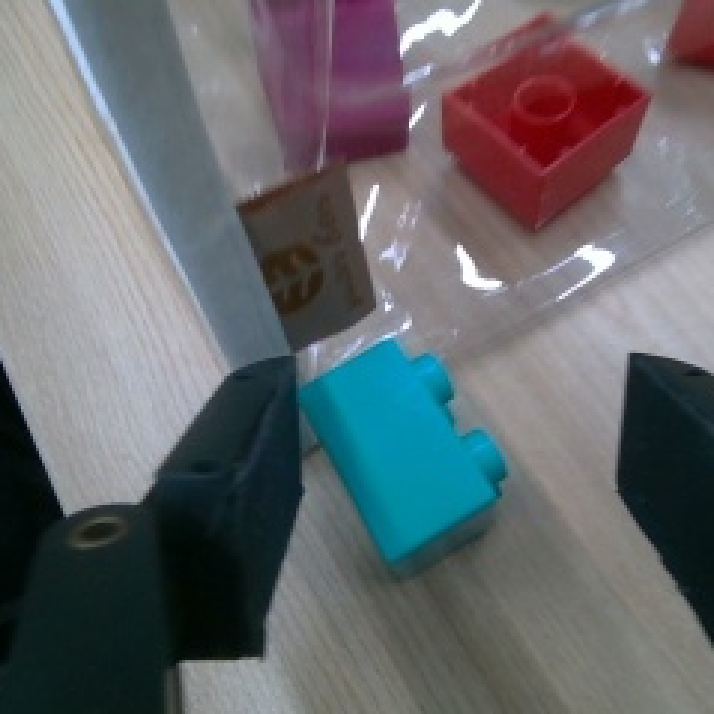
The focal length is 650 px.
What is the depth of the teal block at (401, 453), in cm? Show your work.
Real span ~ 1.9 cm
Edges: (346, 486), (452, 425)
Span in the image = sqrt((452 - 346)**2 + (486 - 425)**2) = 122 px
Distance from the camera = focal length * real span / span in the image = 650 * 1.9 / 122 = 10.1 cm
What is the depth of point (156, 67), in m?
0.067
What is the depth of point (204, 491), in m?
0.062
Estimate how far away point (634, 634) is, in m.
0.115
